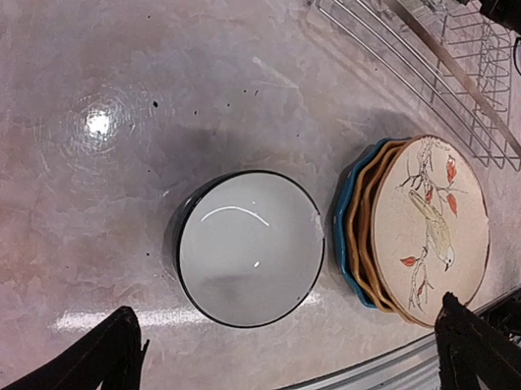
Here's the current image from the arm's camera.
How far do the fingertips need to slide left or right to match up with the blue plate seen at (344,198)? (in centimeters) Count right as positive. -> 5.8
Tell me whether the rack seen at (460,71) is above or below the gripper axis in the wrist view, and how far. (in centimeters) Use signs: + is down. -> -2.6
side-to-side offset of the cream bird-print plate seen at (430,212) from fingertips
(in centimeters) Count right as positive. -> 15.5
how far forward along the approach axis is the cream bird-print plate seen at (430,212) relative to the finger tips
(in centimeters) -> 21.7
